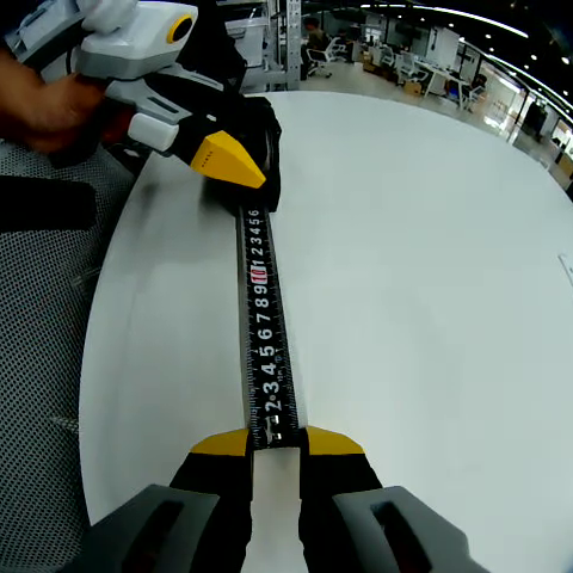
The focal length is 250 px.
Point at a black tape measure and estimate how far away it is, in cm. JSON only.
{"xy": [272, 423], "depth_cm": 11.0}
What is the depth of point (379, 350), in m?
0.146
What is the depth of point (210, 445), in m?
0.083
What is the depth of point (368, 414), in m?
0.129
